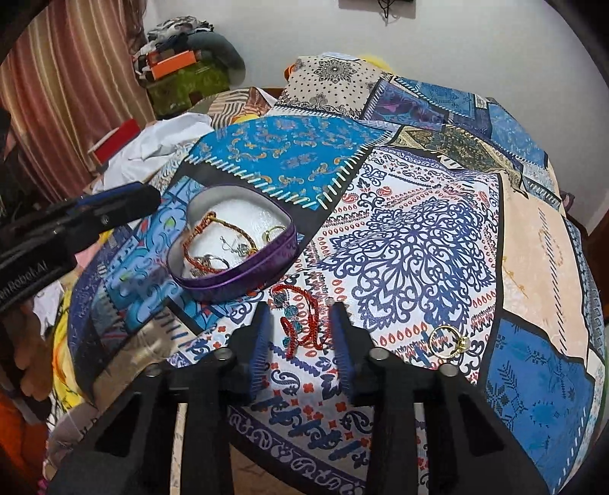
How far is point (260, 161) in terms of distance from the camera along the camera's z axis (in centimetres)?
26.0

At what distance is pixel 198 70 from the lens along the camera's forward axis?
41.40 inches

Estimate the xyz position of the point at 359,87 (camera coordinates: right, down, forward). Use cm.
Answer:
(15.0, -39.5, 45.0)

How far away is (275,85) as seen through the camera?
1.314 metres

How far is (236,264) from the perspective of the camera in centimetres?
15.9

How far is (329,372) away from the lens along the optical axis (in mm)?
100

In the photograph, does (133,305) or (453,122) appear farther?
(453,122)

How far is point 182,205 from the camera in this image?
0.237 metres

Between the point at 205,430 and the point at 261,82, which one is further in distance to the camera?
the point at 261,82

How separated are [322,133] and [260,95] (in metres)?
0.709

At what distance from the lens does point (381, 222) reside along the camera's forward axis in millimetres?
192

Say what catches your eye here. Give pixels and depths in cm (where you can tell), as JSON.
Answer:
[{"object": "red beaded bracelet", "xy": [300, 324]}, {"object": "patchwork bedspread", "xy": [410, 244], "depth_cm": 13.9}, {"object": "heart-shaped purple tin", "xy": [243, 278], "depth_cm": 15.8}, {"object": "gold ring", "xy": [448, 341]}]

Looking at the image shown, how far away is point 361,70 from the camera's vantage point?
447 millimetres

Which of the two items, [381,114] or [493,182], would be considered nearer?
[493,182]

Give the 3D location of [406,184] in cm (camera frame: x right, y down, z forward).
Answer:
(11.7, -7.2, 22.5)

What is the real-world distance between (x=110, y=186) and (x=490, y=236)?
86.2 centimetres

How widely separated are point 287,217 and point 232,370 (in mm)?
121

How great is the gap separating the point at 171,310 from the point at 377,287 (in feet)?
0.506
